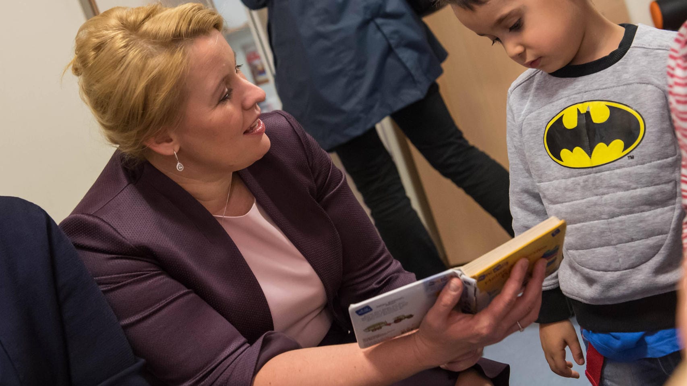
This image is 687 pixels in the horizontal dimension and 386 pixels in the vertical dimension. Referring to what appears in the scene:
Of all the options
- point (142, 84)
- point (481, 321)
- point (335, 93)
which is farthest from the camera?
point (335, 93)

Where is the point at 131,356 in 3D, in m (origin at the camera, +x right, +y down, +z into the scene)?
(-0.30, 0.23, 0.82)

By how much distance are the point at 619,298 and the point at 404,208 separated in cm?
93

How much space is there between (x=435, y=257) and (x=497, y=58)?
0.64 meters

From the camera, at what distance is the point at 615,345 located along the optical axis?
0.86m

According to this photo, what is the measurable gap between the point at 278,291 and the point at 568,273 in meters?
0.49

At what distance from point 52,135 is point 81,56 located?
52cm

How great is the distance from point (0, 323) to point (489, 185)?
1.22 m

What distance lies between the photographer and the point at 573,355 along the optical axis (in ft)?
3.12

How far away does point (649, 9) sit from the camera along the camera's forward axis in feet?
4.72

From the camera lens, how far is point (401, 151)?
2.10 metres

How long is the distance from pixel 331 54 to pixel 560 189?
0.85 m

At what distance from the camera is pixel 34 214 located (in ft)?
2.62

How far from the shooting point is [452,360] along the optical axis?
0.84 meters

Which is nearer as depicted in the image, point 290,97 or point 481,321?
point 481,321

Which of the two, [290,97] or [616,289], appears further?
[290,97]

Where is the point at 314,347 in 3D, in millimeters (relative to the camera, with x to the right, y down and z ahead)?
(-49, 263, 973)

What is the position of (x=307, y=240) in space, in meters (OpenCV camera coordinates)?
(-0.07, 0.09, 1.05)

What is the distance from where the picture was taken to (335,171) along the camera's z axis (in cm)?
114

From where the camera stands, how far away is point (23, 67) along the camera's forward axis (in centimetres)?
135

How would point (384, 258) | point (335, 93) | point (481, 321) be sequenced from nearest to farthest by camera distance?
point (481, 321)
point (384, 258)
point (335, 93)

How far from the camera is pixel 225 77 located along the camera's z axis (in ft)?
3.13

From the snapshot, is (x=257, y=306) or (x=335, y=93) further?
(x=335, y=93)
